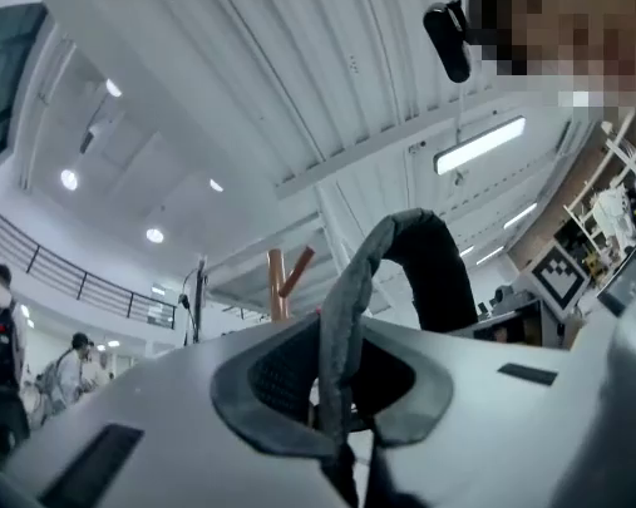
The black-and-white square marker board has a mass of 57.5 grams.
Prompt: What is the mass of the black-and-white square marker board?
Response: 57.5 grams

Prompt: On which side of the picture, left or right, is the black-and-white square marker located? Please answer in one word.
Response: Right

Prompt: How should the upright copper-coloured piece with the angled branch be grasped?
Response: Gently, around its upright stem

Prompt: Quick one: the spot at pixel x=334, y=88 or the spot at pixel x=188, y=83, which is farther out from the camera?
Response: spot at pixel x=334, y=88

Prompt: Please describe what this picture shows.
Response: A wide-angle view looks across a pale surface with a dark, curved, sleeve-like object rising from an opening, inside a bright white hall with ceiling lights, a railing and people at the left.

